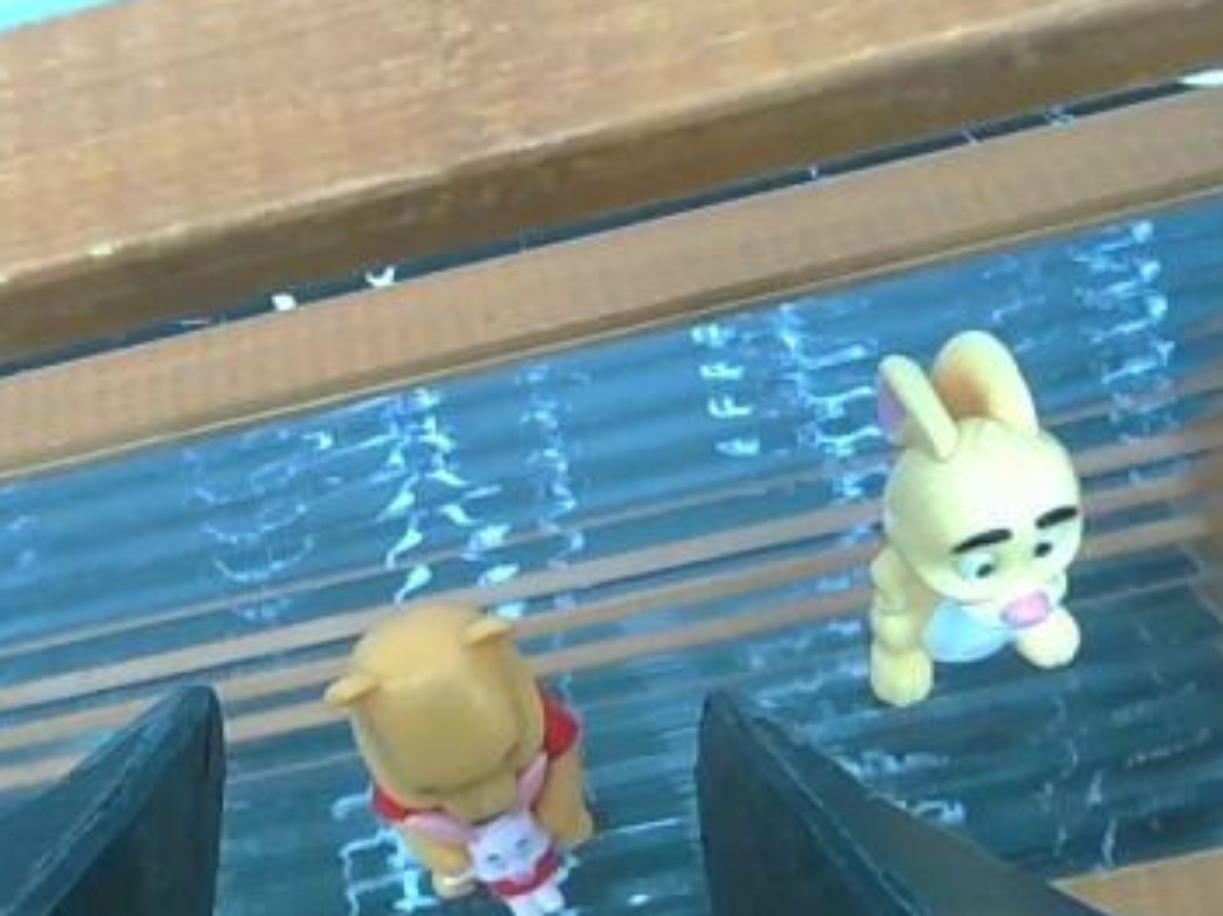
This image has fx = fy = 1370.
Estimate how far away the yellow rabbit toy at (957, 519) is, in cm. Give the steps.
Actual span ≈ 2.4 cm
Opposite edges: (882, 517), (1081, 523)
Span in pixels = √((1081 − 882)² + (523 − 517)²) = 199 px
Distance = focal length × actual span ÷ span in pixels = 1370 × 2.4 ÷ 199 = 16.5 cm
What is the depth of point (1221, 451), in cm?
33.1
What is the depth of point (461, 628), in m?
0.167
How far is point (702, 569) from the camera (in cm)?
37.9
